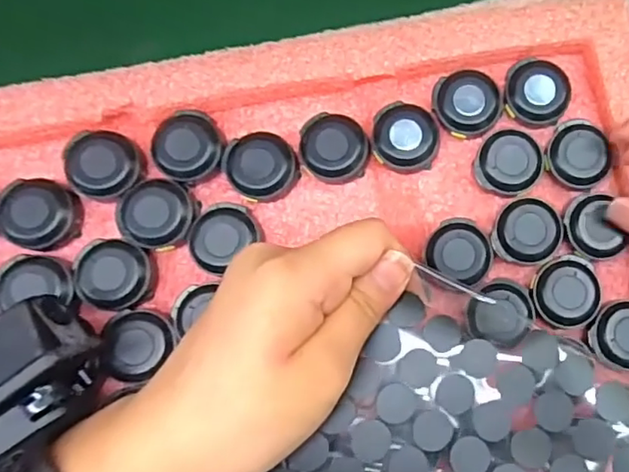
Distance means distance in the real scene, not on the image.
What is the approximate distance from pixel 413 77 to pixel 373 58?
0.020m

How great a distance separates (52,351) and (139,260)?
0.175ft

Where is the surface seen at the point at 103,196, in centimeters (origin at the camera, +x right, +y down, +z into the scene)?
(-8.4, -1.7, 28.0)

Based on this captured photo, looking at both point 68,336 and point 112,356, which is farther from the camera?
point 112,356

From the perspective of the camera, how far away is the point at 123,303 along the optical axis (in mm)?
271

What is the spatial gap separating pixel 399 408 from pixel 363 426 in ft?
0.046

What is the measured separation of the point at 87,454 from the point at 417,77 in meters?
0.188

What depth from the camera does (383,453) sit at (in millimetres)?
209

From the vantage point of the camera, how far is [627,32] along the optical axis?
0.790 ft

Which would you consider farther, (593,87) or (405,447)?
(593,87)

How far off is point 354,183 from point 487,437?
0.404 ft

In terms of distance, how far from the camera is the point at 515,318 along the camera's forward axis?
0.235 meters

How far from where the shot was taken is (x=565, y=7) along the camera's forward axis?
0.247 meters

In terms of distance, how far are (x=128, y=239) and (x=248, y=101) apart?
0.077 meters

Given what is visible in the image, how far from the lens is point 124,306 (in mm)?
271

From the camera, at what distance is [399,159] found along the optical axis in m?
0.257

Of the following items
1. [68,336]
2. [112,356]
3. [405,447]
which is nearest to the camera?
[405,447]

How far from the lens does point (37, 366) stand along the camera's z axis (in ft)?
0.743

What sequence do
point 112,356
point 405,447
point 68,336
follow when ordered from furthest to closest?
point 112,356
point 68,336
point 405,447

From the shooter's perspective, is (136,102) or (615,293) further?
(136,102)

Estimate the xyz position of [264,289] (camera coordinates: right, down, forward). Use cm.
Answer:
(-1.3, 1.6, 19.0)

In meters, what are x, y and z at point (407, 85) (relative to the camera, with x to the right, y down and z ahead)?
(0.043, -0.069, 0.269)

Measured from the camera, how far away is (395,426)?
212mm
